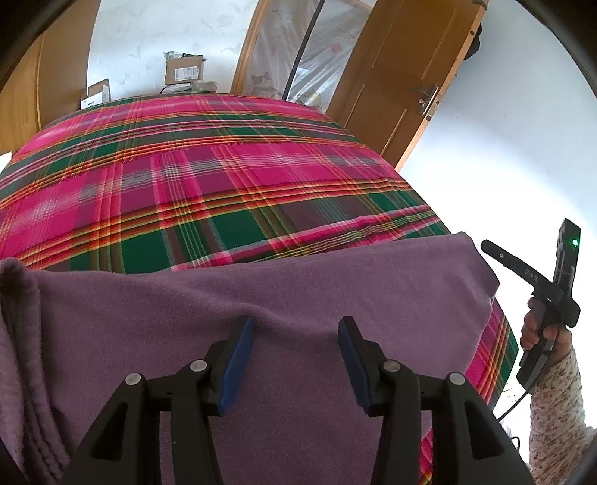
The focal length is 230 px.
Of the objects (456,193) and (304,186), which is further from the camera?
(456,193)

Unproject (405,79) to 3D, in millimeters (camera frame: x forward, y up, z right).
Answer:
(823, 966, 584)

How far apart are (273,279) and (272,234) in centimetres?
4.9

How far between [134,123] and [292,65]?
154.8 cm

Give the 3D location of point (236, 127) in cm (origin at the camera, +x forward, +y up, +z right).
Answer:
(29.7, 20.4, -9.0)

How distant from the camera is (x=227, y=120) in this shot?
30.8cm

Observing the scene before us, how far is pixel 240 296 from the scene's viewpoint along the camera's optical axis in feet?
0.435

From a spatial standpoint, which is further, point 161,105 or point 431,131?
point 431,131

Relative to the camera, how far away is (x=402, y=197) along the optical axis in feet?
1.010

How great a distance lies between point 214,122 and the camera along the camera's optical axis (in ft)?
0.955

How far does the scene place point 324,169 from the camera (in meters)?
0.280

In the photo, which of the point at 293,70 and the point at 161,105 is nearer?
the point at 161,105

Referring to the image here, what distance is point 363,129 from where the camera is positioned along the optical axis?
1.232 meters

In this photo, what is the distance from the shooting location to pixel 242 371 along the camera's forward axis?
0.090m

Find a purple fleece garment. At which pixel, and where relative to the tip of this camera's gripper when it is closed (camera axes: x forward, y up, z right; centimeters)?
[284, 291], offset (1.3, 1.6, -0.7)

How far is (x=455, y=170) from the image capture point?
37.58 inches

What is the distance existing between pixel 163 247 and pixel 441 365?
22.4 cm

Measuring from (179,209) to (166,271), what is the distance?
0.065 m
